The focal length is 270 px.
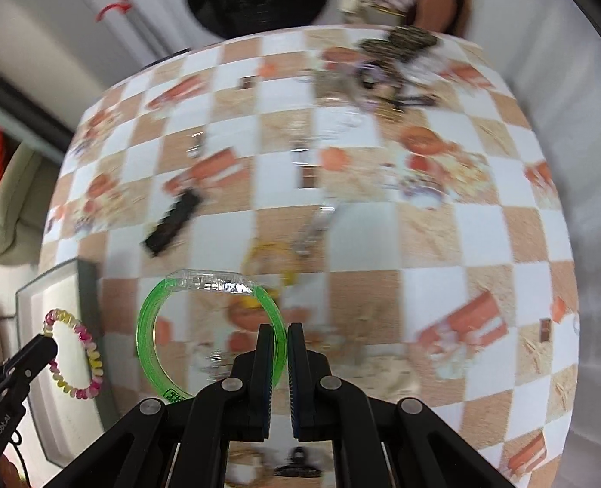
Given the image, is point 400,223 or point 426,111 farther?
point 426,111

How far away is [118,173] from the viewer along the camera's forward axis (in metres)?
0.300

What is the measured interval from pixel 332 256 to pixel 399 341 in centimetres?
9.6

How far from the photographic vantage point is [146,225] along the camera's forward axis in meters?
0.268

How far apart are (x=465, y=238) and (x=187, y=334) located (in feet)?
0.941

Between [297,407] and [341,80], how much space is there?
31.3 cm

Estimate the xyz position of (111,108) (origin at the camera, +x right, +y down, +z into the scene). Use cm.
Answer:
(-33.8, -26.3, 34.8)

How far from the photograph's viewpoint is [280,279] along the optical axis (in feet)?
0.766

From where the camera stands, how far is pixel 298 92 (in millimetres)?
293

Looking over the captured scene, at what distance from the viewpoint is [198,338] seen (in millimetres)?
226

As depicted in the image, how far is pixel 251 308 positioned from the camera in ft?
0.750

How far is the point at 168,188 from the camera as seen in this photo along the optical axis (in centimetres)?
27.8

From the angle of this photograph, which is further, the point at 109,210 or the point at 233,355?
the point at 109,210

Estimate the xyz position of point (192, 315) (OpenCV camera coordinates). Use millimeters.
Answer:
(-104, 68, 233)

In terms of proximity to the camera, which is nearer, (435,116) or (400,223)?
(400,223)

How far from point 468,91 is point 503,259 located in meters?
0.240

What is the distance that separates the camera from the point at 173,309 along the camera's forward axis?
0.237m

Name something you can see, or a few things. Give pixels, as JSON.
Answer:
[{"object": "tray", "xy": [70, 420]}, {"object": "green translucent bangle", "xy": [147, 317]}, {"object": "spiral bracelet", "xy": [89, 351]}]
